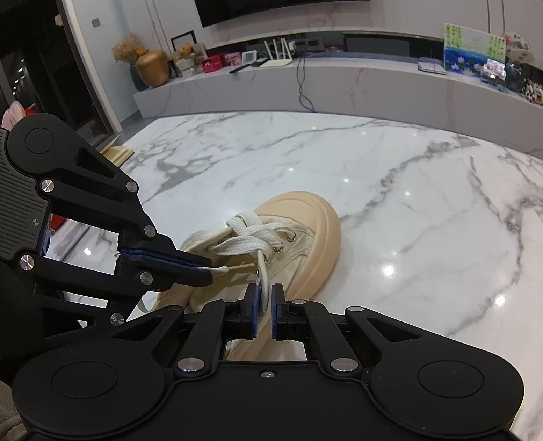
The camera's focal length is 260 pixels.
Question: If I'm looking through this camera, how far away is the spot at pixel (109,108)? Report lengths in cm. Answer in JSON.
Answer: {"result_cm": 220.0}

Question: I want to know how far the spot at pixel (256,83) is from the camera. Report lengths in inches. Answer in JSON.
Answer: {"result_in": 61.8}

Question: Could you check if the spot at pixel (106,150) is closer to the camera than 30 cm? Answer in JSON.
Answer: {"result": false}

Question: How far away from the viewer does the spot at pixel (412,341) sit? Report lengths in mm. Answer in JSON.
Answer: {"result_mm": 62}

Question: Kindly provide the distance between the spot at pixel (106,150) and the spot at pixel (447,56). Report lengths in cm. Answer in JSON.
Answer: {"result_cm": 167.7}

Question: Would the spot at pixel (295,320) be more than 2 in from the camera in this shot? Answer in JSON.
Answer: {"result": true}

